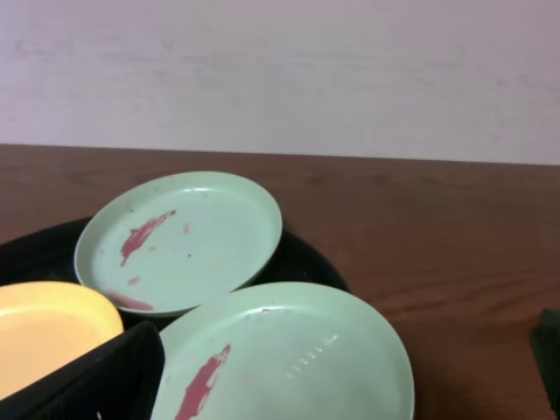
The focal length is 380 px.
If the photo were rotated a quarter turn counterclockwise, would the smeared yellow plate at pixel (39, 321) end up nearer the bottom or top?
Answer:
Bottom
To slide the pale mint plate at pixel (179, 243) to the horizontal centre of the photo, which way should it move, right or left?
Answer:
Right
